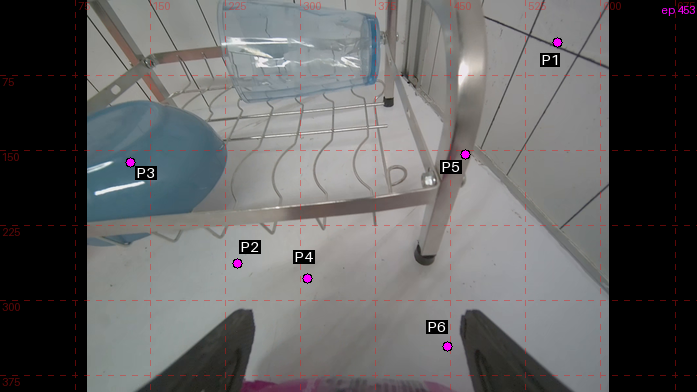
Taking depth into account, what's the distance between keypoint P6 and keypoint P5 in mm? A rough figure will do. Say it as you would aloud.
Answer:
One hundred seventeen millimetres
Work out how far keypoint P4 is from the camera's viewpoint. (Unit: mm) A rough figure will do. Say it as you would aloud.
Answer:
One hundred seventy-nine millimetres
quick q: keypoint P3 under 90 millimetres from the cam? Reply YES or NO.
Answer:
NO
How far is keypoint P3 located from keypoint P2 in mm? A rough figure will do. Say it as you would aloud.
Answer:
Ninety-eight millimetres
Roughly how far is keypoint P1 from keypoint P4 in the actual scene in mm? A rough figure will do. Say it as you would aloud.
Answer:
Two hundred ninety-four millimetres
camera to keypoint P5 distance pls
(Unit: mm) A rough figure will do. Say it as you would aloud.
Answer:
One hundred one millimetres
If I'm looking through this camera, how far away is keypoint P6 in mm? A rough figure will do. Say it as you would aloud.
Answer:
One hundred forty millimetres
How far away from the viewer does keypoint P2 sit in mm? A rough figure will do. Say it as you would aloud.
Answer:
One hundred ninety-five millimetres
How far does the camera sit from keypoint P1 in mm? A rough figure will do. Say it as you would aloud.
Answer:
One hundred eighty-eight millimetres
